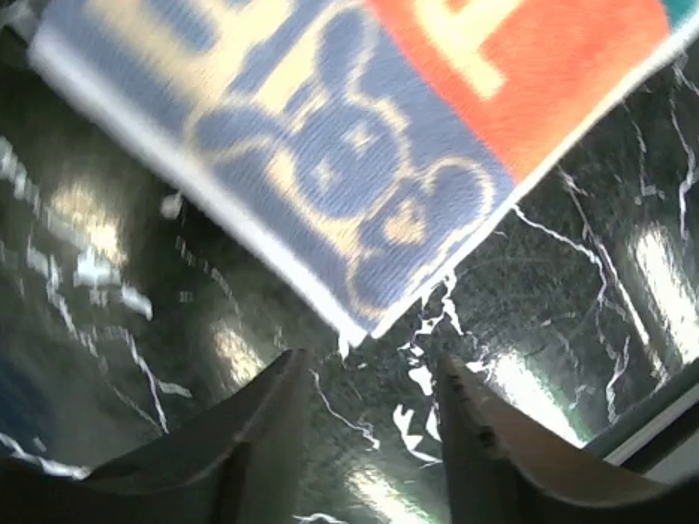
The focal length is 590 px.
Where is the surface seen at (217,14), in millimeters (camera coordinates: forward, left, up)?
(141, 31, 58)

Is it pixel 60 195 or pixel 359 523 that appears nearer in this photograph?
pixel 60 195

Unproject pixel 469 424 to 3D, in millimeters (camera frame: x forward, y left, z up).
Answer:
(106, -22, -30)

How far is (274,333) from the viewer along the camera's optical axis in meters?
0.201

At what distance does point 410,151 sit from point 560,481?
0.378ft

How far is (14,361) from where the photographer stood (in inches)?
7.16

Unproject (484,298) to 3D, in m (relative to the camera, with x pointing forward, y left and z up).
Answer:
(0.218, -0.051, -0.014)

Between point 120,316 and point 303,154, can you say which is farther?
point 120,316

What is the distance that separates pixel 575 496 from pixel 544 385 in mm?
187

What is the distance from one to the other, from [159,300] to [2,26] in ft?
0.274

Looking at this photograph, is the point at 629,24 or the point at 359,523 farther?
the point at 359,523

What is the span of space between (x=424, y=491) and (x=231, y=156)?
0.538 feet

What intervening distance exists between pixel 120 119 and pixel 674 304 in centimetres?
22.6

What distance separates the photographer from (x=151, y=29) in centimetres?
13.7

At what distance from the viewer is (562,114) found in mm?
170

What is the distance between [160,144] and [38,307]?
7.1 centimetres

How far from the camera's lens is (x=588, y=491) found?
6.4 cm

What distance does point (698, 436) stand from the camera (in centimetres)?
27.4

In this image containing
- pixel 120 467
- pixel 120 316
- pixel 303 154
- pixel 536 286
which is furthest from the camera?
pixel 536 286

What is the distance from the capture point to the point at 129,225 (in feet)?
0.584

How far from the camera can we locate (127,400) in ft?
0.639

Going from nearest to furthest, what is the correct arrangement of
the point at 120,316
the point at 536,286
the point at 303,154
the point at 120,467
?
the point at 120,467, the point at 303,154, the point at 120,316, the point at 536,286

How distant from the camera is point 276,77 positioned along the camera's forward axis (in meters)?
0.152
